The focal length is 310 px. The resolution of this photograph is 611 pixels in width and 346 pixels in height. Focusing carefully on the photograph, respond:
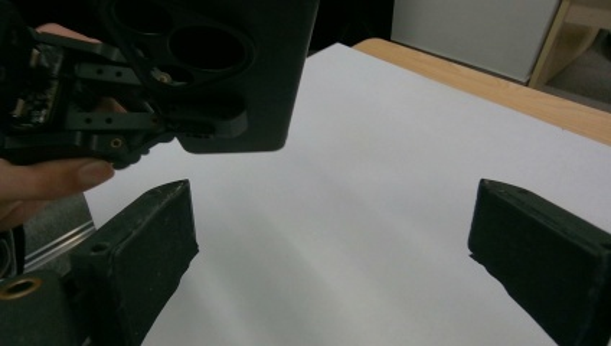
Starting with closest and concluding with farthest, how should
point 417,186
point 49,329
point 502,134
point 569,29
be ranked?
point 49,329, point 417,186, point 502,134, point 569,29

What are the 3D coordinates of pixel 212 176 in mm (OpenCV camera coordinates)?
(-118, 5, 401)

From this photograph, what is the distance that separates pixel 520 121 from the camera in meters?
0.393

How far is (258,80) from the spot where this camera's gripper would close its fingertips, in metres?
0.073

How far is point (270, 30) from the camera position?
12.5 centimetres

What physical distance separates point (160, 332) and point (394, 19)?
1.833m

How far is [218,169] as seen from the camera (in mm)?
410

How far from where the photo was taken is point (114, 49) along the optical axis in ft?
0.565

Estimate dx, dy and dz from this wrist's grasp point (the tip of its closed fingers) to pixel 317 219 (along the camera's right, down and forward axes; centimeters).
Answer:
(0.5, 4.3, 22.0)

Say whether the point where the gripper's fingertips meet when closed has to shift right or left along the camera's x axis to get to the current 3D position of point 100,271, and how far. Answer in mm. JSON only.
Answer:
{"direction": "left", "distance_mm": 47}

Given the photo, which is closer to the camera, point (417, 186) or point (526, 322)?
point (526, 322)

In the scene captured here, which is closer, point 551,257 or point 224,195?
point 551,257

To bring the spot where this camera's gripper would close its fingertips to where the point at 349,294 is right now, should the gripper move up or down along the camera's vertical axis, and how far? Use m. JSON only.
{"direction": "down", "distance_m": 0.100}

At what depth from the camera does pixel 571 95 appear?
135.4 cm

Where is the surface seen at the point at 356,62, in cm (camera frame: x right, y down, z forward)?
(9.3, -19.6, 55.8)

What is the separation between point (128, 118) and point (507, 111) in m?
0.441

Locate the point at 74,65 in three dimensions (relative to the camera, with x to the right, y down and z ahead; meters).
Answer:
(-0.124, -0.058, 0.167)

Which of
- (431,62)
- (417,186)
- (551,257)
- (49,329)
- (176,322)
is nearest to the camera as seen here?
(49,329)

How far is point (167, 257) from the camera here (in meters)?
0.076

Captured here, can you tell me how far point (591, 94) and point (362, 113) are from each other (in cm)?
147.6

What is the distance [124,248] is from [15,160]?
144 mm

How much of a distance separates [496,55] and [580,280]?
163.7 cm

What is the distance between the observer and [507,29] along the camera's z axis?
128.9cm

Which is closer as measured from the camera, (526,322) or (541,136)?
(526,322)

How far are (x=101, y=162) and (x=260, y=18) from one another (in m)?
0.112

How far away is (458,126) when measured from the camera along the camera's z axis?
40.4cm

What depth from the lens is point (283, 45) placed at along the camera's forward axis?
13.4 cm
